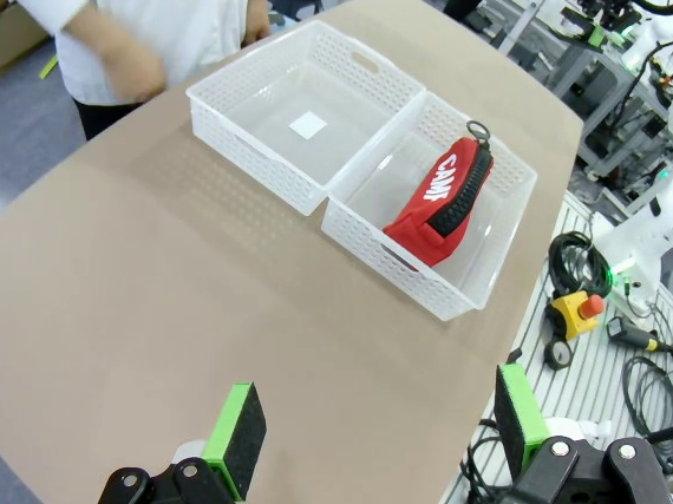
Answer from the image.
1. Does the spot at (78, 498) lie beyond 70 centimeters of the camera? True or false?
False
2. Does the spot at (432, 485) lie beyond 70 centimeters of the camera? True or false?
False
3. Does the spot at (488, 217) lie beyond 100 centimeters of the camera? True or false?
False
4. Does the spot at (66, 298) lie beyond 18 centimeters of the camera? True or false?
True
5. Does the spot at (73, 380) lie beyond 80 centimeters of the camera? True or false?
False
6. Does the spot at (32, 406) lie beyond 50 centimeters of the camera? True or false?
False
